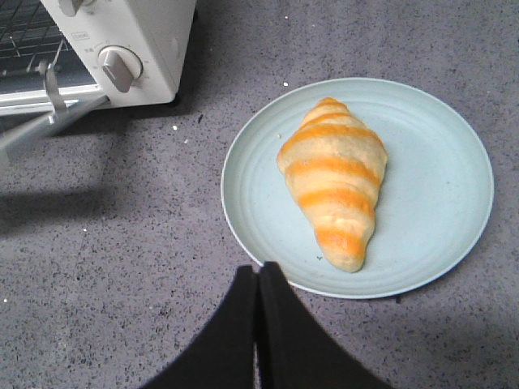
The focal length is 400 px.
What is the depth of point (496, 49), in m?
0.378
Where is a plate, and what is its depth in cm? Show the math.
Position in the image: (436, 192)
Endpoints: (221, 188), (493, 188)
Apparent span = 493 - 221 = 272 px
Physical span ≈ 19.3 cm
Depth = focal length · physical span / apparent span = 400 · 19.3 / 272 = 28.4 cm
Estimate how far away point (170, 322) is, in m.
0.289
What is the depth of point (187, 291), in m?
0.300
